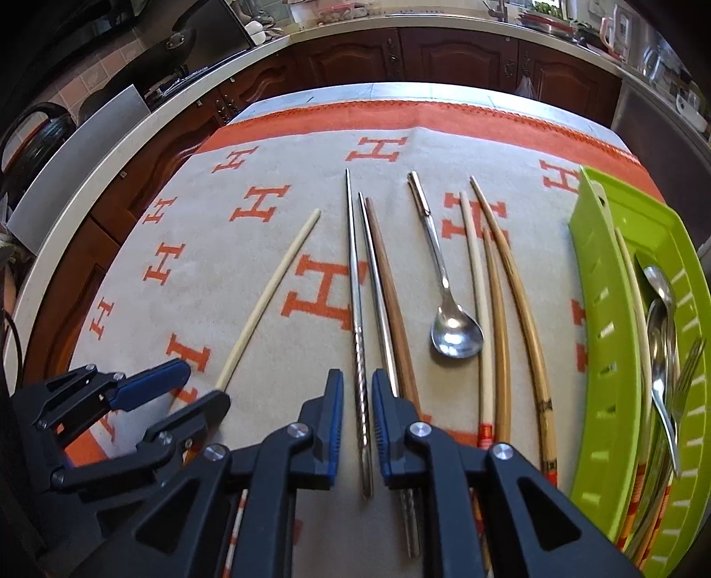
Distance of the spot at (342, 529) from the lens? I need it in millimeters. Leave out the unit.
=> 97
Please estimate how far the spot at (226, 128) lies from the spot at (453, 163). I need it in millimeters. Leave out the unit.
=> 367
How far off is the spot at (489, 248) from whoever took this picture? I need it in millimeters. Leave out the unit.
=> 147
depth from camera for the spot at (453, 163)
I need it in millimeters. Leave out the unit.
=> 191
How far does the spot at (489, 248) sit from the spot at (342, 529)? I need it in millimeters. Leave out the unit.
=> 172
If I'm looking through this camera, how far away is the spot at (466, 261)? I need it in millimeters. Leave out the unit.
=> 149
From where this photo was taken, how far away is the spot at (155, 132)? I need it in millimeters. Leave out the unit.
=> 309
